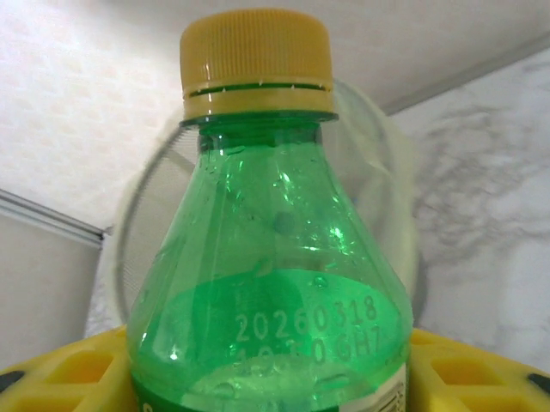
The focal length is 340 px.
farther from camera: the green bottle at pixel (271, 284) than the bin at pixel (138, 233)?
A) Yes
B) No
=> B
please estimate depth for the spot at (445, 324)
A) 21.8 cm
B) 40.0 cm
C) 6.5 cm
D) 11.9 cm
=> B
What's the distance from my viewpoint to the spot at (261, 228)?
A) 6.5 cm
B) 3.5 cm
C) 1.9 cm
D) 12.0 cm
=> A
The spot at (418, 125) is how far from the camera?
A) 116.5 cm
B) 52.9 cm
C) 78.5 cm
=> B
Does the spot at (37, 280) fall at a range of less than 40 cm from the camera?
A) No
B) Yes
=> A
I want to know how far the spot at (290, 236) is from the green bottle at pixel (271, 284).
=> 1.0 cm
